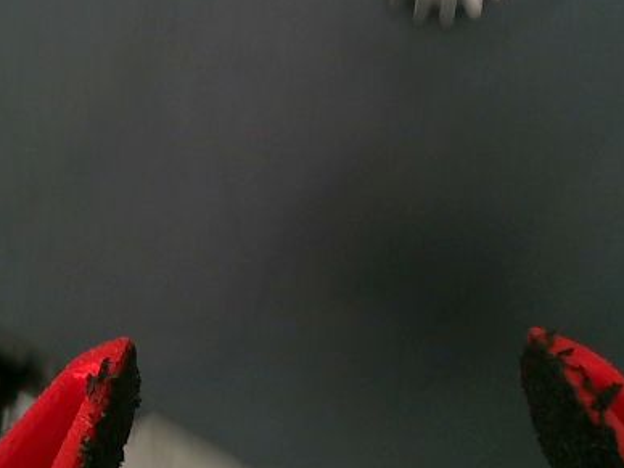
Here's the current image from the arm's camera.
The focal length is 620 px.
How far off is the surface at (238, 211) from the surface at (55, 31)? Use a full sentence.

The surface at (55, 31) and the surface at (238, 211) sit about 0.100 m from each other.

What distance separates the surface at (197, 63) from the surface at (163, 193)? Use a full sentence.

Between the surface at (197, 63) and the surface at (163, 193), the distance is 0.055 m.

Work out which of the surface at (98, 298) and the surface at (55, 31) is closer to the camera. Use a full sentence.

Looking at the surface at (98, 298) and the surface at (55, 31), the camera sits closer to the surface at (55, 31).

How far does the camera sit from the surface at (197, 63)? Use a full sentence.

Judging by eye, the surface at (197, 63) is 0.229 m from the camera.

Estimate, in the real 3D scene, the distance from the surface at (98, 298) to the surface at (90, 280). Use a full sentence.

The estimated distance from the surface at (90, 280) to the surface at (98, 298) is 0.009 m.

depth from camera for the surface at (71, 269)
Use a full sentence.

Seen from the camera, the surface at (71, 269) lies at a depth of 0.263 m.

The surface at (90, 280) — depth? Use a full sentence.

The z-distance from the camera to the surface at (90, 280) is 0.265 m.

